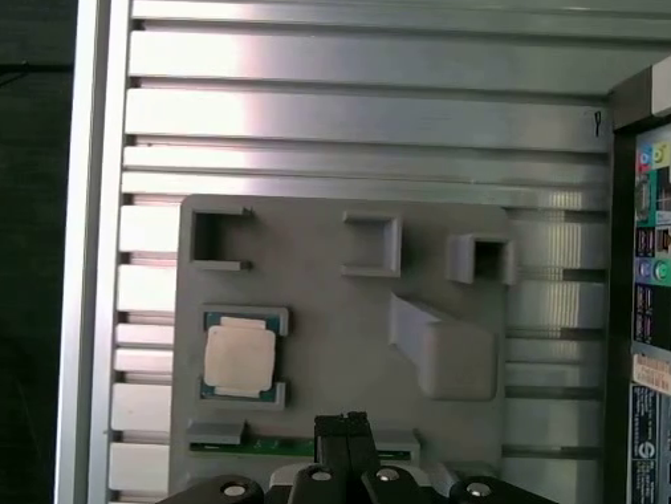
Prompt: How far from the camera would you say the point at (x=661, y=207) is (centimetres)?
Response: 32.0

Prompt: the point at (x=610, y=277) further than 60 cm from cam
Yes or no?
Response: No

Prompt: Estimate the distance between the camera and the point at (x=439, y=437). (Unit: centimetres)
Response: 35.3

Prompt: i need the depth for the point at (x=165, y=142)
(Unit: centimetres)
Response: 35.2

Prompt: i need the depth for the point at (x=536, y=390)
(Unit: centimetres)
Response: 36.2

